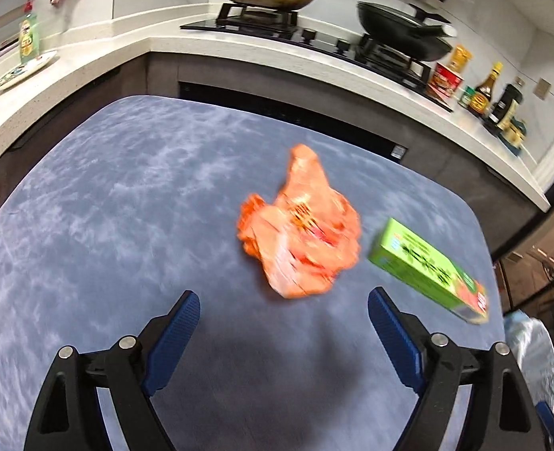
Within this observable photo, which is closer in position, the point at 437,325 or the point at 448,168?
the point at 437,325

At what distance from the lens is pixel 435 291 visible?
0.646 feet

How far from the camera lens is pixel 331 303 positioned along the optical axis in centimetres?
19.0

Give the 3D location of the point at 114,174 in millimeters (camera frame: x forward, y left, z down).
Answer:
(229, 184, -57)

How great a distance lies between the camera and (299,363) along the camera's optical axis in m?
0.156

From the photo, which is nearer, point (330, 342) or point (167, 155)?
point (330, 342)

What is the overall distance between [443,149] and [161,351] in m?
0.662

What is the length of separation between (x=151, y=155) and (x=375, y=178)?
0.943 feet

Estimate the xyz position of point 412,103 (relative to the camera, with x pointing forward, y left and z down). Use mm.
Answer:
(421, -290, -260)

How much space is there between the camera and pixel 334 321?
0.180 metres

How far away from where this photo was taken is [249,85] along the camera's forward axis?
48.5 cm

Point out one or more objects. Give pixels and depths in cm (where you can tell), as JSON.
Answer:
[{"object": "orange wrapper", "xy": [301, 223]}, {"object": "green carton", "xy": [427, 269], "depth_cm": 19.3}]

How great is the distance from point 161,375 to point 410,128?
23.97 inches

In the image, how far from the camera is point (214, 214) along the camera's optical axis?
222 mm

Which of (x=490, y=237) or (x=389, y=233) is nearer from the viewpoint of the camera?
(x=389, y=233)

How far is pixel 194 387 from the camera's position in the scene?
5.19 inches

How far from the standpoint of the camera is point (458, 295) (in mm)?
182

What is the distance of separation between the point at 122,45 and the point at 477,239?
2.496 feet
